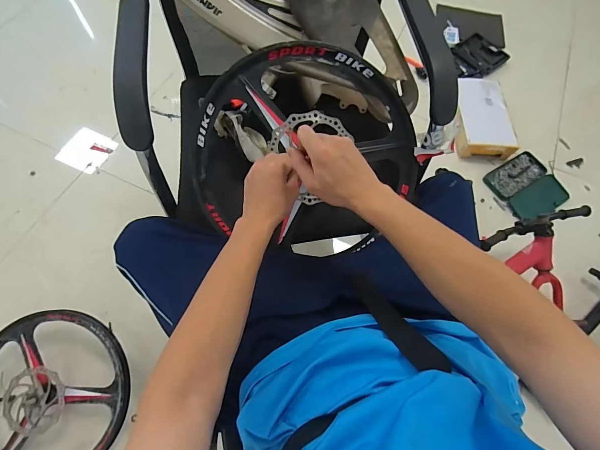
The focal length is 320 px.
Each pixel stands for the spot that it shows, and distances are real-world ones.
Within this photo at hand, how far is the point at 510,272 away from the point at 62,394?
3.218ft

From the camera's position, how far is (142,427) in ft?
0.842

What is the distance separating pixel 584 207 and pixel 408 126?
794mm

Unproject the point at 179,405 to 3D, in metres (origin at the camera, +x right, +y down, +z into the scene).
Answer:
(-0.104, 0.155, 0.271)

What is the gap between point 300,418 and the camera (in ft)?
1.160

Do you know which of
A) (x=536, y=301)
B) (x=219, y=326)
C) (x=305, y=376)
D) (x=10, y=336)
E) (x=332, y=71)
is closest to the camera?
(x=536, y=301)

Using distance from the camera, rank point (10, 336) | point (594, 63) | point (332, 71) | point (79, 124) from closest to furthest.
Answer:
point (332, 71), point (10, 336), point (594, 63), point (79, 124)

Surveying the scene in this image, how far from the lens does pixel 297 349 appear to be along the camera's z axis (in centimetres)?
42.2

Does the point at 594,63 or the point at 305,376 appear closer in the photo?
the point at 305,376

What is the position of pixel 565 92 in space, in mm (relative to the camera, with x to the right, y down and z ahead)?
(1205, -601, 1430)

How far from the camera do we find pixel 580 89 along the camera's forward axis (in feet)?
4.721

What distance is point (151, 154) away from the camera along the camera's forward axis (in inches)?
20.18

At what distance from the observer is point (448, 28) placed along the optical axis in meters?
1.538

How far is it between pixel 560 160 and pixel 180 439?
1.629m

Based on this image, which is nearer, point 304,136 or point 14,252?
point 304,136

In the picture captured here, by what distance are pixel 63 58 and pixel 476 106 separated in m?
2.232

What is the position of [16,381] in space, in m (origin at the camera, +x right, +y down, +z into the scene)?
(-0.693, 0.383, 0.774)

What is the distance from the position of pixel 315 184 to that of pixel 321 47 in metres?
0.314

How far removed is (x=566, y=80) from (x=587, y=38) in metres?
0.465

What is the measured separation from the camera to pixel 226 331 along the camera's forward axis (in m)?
0.338

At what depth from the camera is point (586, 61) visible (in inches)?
60.78

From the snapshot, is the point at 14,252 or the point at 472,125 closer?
the point at 14,252

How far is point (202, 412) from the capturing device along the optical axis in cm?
28.0
